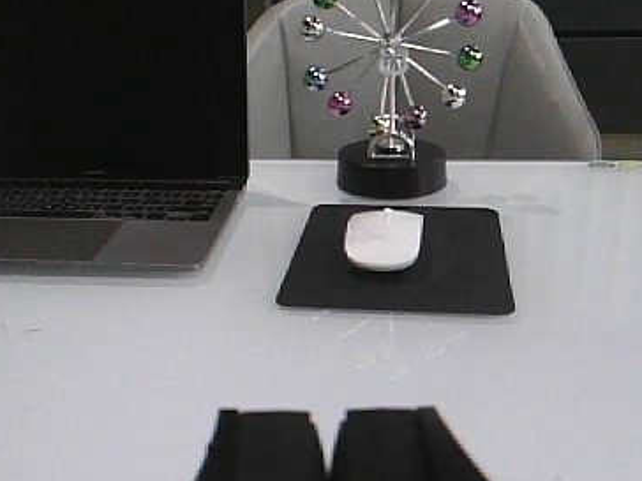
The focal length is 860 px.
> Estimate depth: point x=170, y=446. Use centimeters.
44.5 cm
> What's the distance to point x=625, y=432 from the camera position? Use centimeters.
43.5 cm
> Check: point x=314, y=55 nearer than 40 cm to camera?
Nope
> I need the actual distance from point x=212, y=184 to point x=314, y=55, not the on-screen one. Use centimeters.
24.5 cm
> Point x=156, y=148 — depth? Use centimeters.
80.5 cm
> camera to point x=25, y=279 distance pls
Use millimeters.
652 mm
